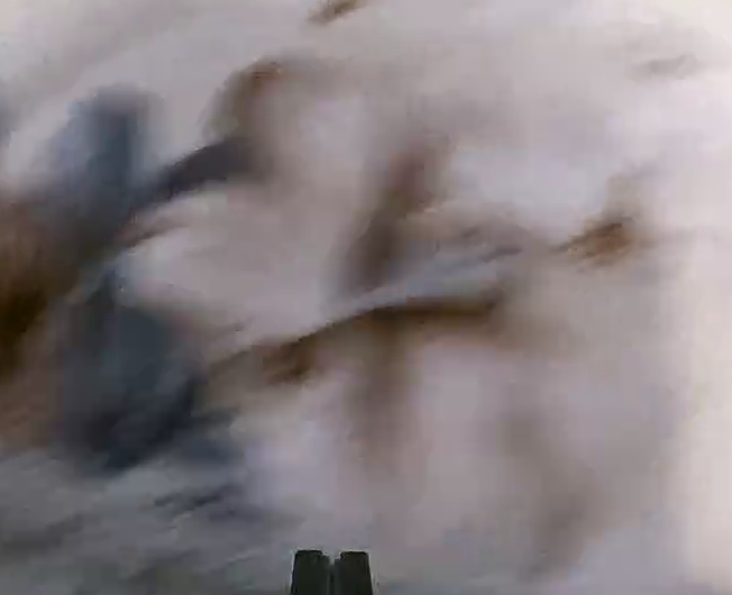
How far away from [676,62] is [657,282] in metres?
0.083

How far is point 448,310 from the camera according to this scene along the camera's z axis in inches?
6.69

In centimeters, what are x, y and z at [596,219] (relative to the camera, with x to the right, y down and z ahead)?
(6.3, -2.3, 18.1)

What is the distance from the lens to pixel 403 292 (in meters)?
0.171

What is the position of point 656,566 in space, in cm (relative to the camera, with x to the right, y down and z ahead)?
(7.6, 6.7, 15.6)

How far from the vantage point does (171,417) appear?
0.158 metres

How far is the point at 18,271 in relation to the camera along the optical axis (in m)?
0.167

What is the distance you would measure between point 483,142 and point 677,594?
13.3 cm

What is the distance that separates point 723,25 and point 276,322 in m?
0.192

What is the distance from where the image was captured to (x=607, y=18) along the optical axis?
0.207 m

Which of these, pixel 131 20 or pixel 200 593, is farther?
pixel 131 20

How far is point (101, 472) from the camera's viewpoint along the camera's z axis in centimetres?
15.2

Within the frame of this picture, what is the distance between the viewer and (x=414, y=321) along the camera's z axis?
16.8 centimetres

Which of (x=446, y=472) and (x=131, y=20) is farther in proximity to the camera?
(x=131, y=20)

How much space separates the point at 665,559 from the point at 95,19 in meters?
0.228

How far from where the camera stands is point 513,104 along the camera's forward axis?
191 mm

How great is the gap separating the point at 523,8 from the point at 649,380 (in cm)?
12.3

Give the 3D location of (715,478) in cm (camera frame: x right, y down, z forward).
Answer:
(9.5, 4.6, 16.3)

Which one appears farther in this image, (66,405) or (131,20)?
(131,20)

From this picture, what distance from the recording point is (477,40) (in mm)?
199

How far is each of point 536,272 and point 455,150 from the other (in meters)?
0.040
